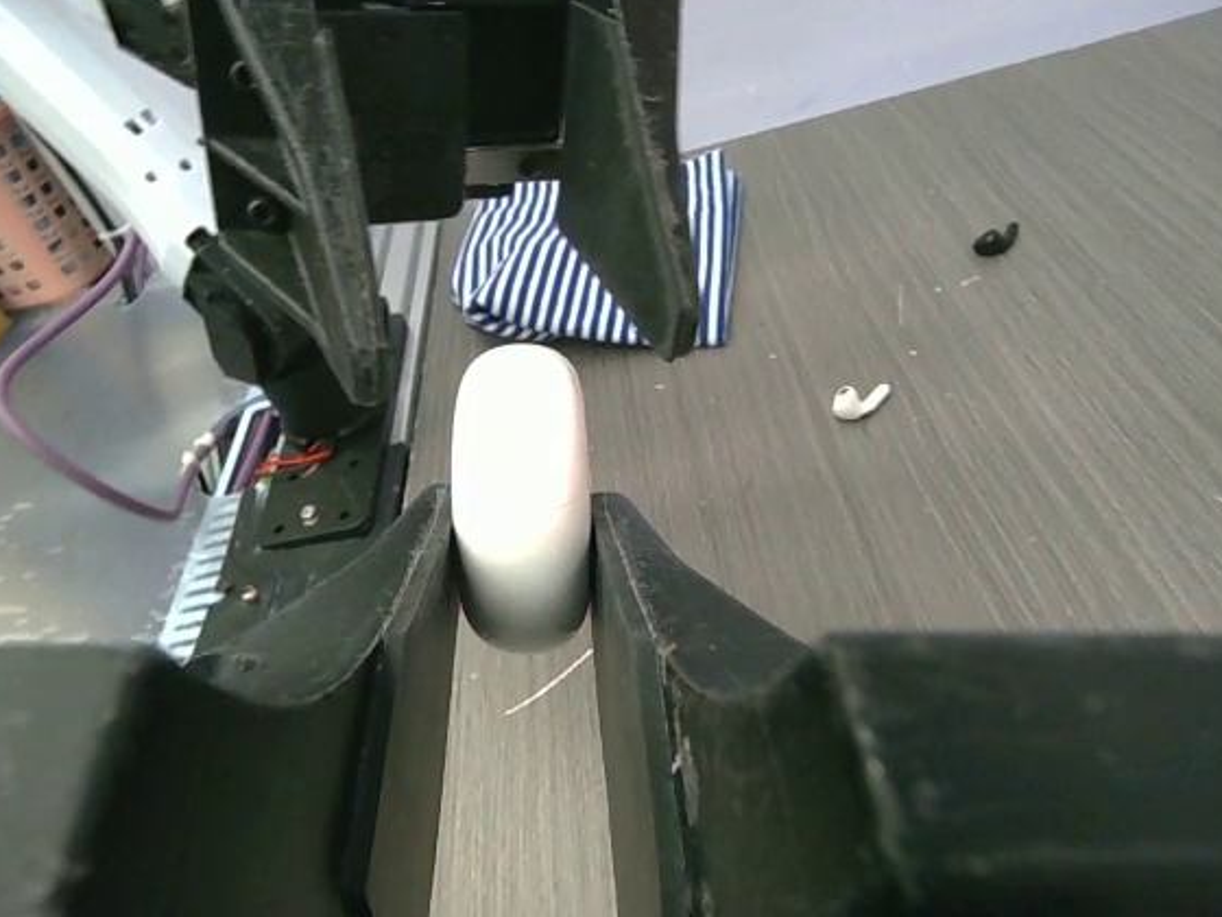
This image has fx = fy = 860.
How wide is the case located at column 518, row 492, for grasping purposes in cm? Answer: approx. 2.0 centimetres
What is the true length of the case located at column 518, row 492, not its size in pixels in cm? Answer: approx. 4.6 centimetres
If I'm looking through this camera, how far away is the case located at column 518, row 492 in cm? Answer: approx. 11.8 centimetres
